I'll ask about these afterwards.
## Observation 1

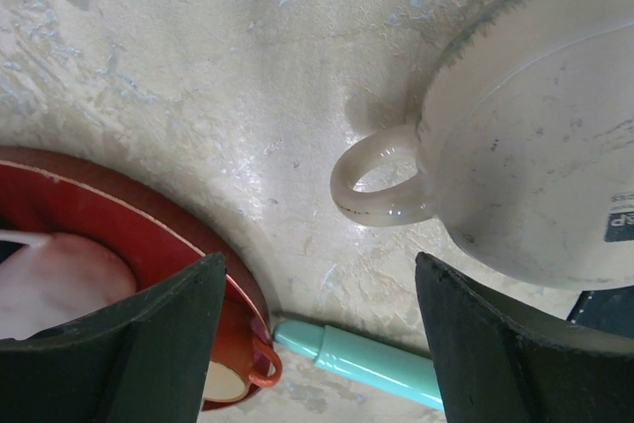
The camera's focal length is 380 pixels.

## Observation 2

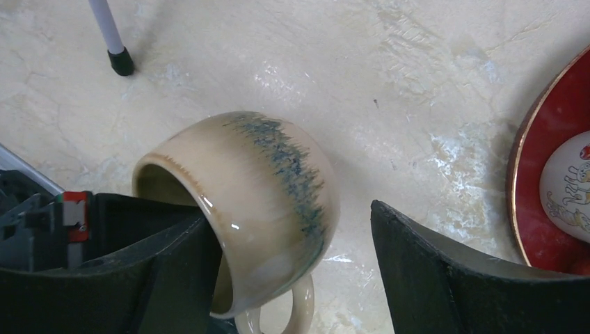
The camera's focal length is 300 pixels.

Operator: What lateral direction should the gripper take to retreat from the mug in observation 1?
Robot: Right.
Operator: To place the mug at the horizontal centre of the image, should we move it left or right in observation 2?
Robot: Left.
